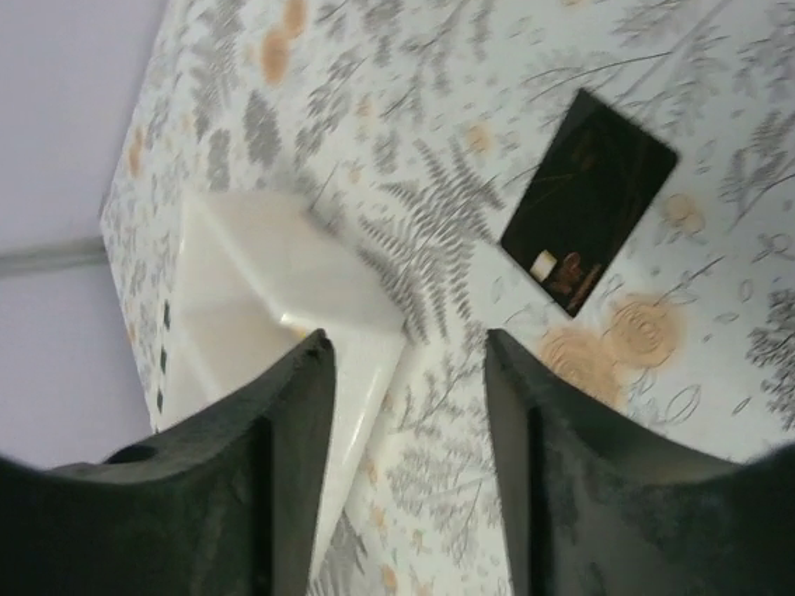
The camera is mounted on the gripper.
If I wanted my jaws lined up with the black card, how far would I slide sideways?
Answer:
3.1 inches right
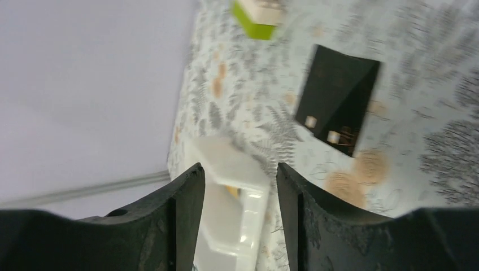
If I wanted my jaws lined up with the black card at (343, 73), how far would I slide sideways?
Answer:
3.6 inches right
